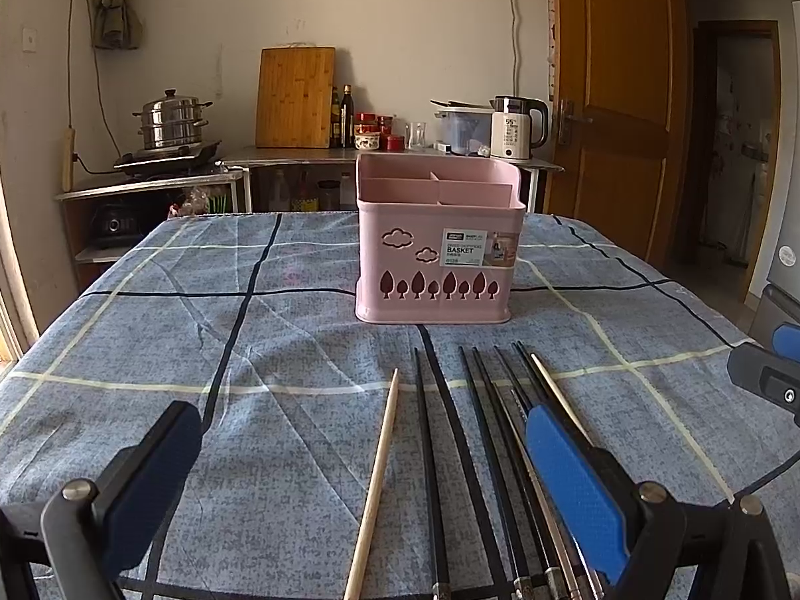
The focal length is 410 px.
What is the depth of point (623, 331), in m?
0.333
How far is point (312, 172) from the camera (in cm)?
161.2
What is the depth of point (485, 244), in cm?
33.9
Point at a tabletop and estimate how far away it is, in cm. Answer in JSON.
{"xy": [103, 337], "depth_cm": 32.4}
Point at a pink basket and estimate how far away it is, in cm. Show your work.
Pixel: (438, 246)
Edge pixels: (359, 238), (519, 239)
Size in the image = √((519 - 359)² + (239 - 238)²) = 160 px
Physical size ≈ 13.9 cm
Depth = focal length × physical size / size in the image = 410 × 13.9 / 160 = 35.6 cm
